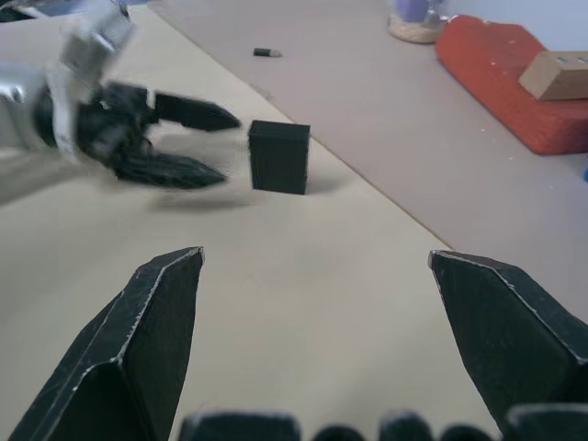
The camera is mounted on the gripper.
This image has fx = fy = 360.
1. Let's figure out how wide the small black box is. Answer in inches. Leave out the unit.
1.6
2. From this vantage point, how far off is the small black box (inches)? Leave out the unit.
10.1
